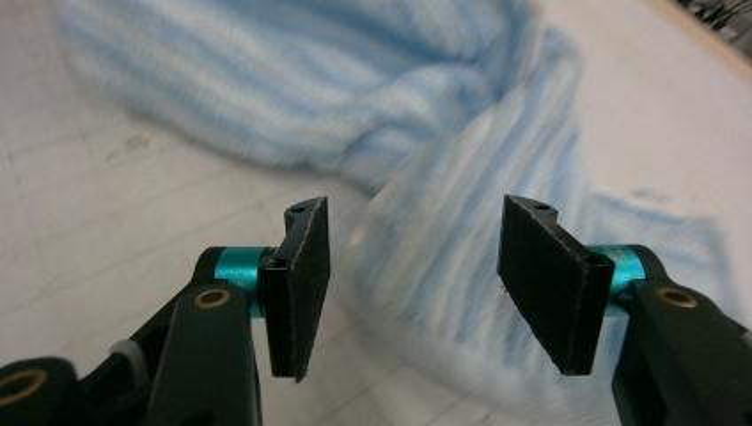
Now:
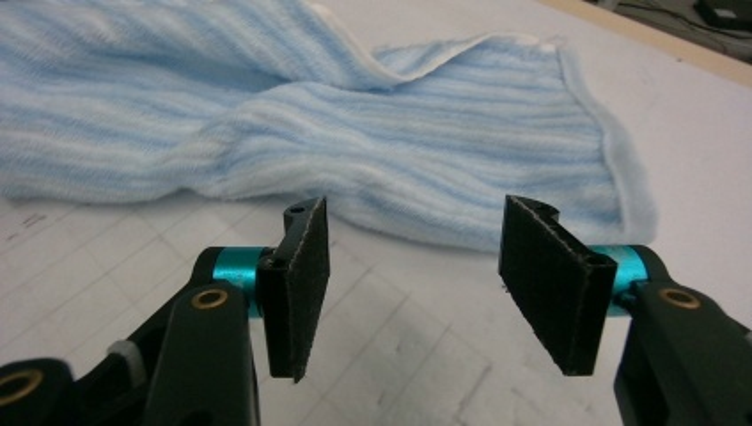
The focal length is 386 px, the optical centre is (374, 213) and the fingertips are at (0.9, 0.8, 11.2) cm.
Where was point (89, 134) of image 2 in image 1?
[233, 72]
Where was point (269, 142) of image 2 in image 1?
[402, 141]
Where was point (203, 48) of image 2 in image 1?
[372, 11]
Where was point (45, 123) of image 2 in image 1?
[191, 45]
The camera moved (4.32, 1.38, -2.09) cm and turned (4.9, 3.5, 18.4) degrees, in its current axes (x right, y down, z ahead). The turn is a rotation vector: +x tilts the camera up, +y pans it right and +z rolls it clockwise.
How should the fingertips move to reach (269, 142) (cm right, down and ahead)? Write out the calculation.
Match in image 1: (402, 141)
Lens distortion: small
With the camera's turn undone = (402, 141) rotated by (-4.9, -3.5, -18.4) degrees = (360, 173)
Shift in x = 360 - 269 = 91 px
Pixels from centre = 360 - 374 = -14 px
Depth = (focal length × move right - pixels from centre × move ahead) / shift = (386 × 4.32 - (-14) × (-2.09)) / 91 = (1667.52 - 29.26) / 91 = 1638.26 / 91 = 18.0 cm
Right of the camera = (x - centre x) × depth / focal length = (269 - 374) × 18.0 / 386 = -4.9 cm
Down from the camera = (y - centre y) × depth / focal length = (142 - 213) × 18.0 / 386 = -3.3 cm
Offset = (right, down, depth) - fingertips = (-4.9, -3.3, 18.0) - (0.9, 0.8, 11.2) = (-5.8, -4.1, 6.8) cm
If I closed now, would that point be between the fingertips? no
